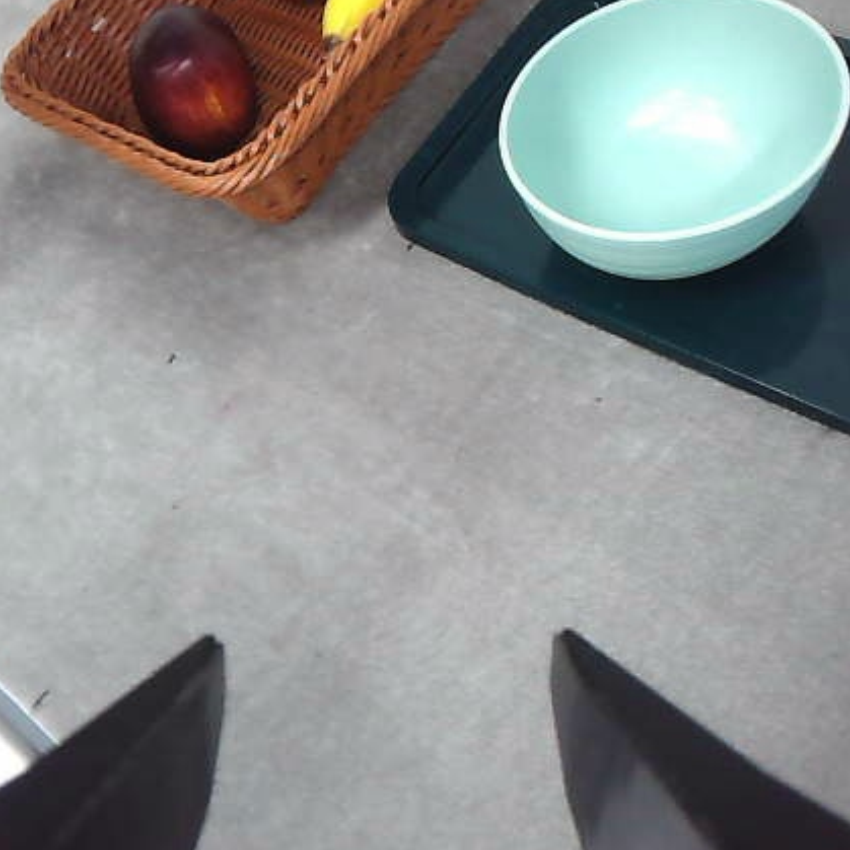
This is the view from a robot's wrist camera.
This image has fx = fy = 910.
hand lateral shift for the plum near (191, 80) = Left: 8.9 centimeters.
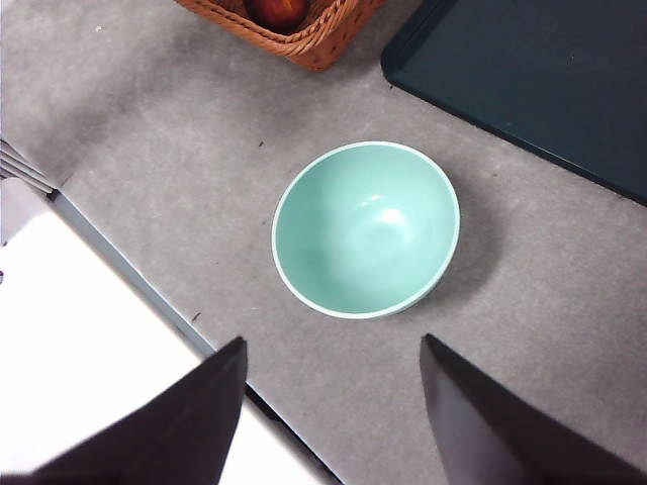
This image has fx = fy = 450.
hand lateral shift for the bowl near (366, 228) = Right: 2.5 centimeters.
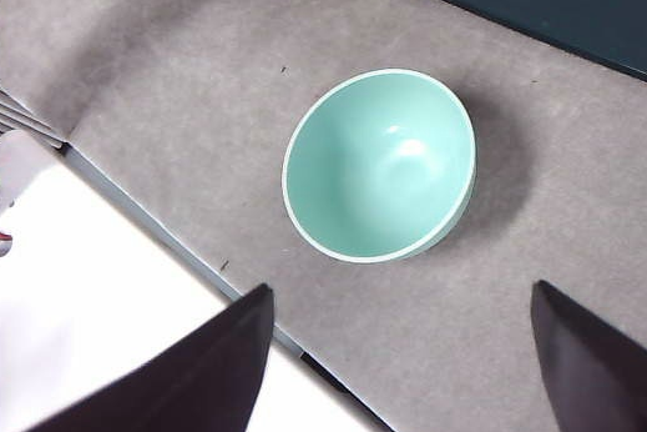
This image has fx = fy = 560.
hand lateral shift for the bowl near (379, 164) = Left: 1.4 centimeters.
